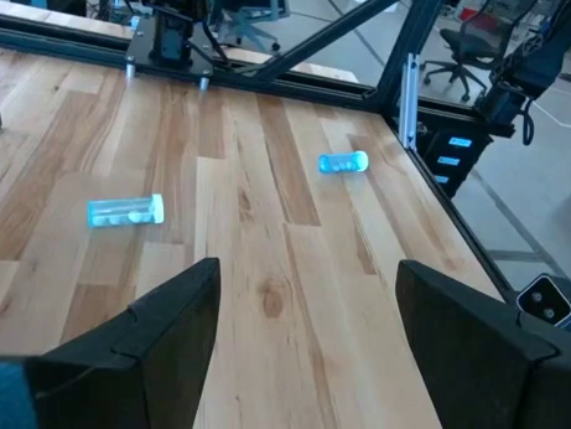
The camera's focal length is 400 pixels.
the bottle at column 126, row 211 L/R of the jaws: Left
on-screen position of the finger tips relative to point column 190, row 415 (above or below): Above
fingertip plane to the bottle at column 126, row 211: 23.8 cm
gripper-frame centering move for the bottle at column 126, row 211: 14.8 cm to the left, then 6.9 cm down
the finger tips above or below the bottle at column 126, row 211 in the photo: Below
